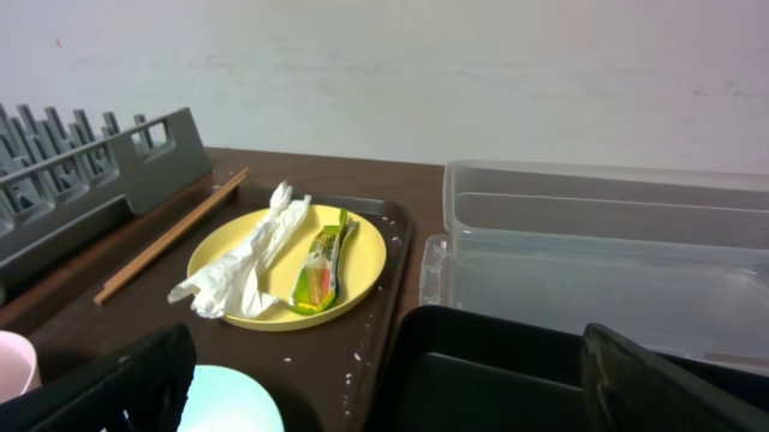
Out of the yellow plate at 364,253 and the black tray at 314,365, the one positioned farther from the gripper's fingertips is the yellow plate.
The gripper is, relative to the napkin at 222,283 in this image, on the right.
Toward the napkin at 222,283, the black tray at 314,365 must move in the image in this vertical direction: up.
